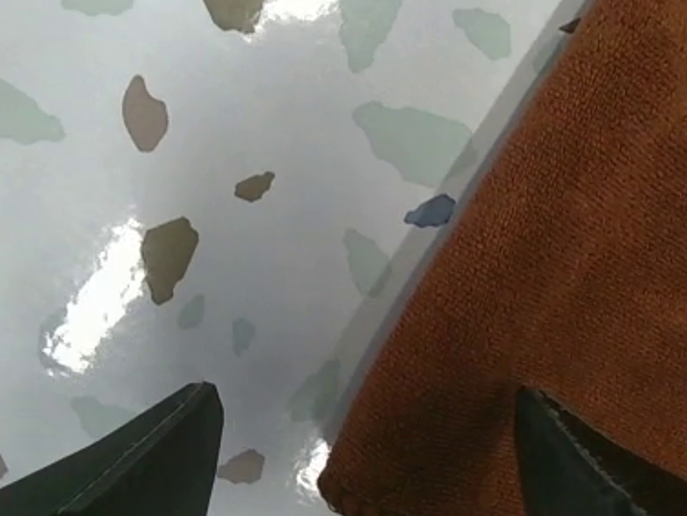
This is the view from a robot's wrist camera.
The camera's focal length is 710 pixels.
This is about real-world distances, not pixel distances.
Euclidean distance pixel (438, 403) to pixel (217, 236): 5.9 centimetres
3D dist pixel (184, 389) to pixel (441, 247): 5.9 centimetres
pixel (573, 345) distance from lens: 15.7 centimetres
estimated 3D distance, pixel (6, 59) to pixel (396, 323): 9.3 centimetres
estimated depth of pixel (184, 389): 13.9 centimetres
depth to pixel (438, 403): 15.3 centimetres
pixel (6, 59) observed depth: 14.2 centimetres
